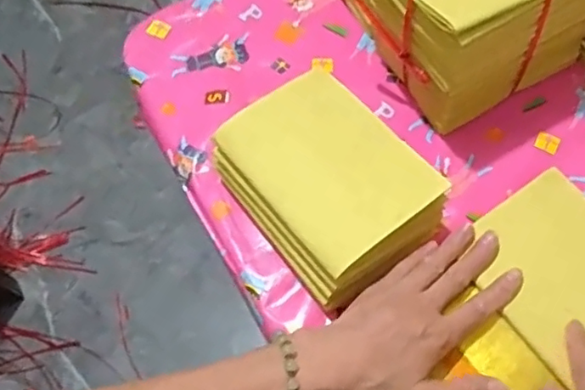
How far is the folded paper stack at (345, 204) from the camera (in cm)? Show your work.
Opposite edges: (262, 96), (398, 262)
Actual span ≈ 17.9 cm
Apparent span = √((398 - 262)² + (262 - 96)²) = 215 px
Focal length ≈ 590 px
Distance from the camera = focal length × actual span / apparent span = 590 × 17.9 / 215 = 49.1 cm
